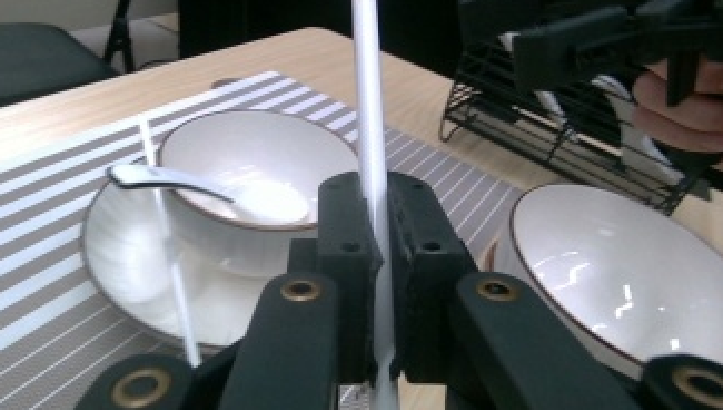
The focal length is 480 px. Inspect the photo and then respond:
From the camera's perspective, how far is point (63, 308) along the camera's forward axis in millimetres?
246

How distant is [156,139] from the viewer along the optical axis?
0.384 meters

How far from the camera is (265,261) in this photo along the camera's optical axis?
0.767 ft

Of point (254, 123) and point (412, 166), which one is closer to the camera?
point (254, 123)

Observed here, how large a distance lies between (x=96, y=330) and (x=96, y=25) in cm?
164.0

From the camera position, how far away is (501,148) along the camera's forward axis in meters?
0.502

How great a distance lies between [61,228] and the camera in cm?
28.7

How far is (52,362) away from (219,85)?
1.068 feet

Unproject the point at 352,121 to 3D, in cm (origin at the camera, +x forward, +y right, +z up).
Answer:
(48.0, -1.0, 8.3)

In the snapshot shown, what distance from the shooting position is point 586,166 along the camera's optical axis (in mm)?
474

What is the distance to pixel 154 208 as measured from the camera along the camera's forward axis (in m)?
0.303

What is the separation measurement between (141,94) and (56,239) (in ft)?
0.653

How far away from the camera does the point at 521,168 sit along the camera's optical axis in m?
0.477

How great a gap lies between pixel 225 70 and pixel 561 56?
0.413 metres

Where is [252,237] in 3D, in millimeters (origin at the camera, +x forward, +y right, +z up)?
(221, -51, -15)

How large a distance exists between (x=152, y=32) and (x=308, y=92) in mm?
1837

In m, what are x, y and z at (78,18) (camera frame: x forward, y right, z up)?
(1.480, -0.924, 0.607)

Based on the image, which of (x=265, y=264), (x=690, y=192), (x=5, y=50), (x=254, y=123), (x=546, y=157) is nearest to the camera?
(x=265, y=264)

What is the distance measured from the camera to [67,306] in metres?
0.247

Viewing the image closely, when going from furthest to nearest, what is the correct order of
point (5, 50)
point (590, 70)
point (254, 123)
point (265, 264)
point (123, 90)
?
point (5, 50)
point (123, 90)
point (254, 123)
point (265, 264)
point (590, 70)

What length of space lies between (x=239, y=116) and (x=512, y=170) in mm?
280

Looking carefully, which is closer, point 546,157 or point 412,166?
point 412,166

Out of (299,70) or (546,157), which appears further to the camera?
(299,70)
